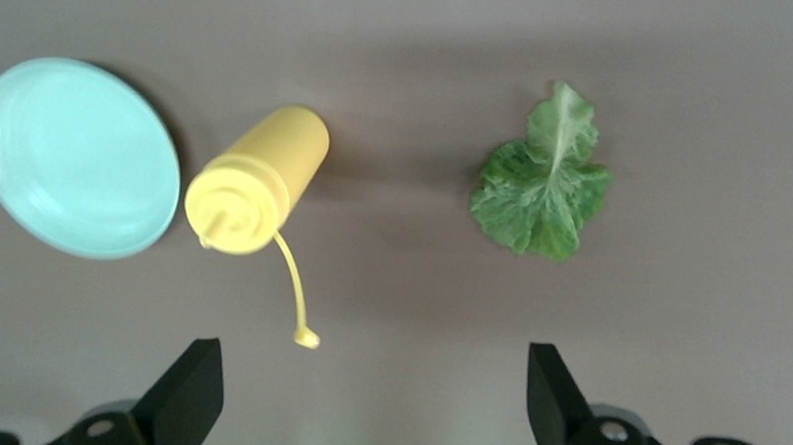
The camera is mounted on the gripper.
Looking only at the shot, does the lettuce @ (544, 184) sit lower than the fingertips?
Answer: No
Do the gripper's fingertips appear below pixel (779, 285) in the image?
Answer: Yes
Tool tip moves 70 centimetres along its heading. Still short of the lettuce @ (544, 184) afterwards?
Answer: No
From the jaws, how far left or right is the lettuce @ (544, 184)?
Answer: Right 13.1 centimetres
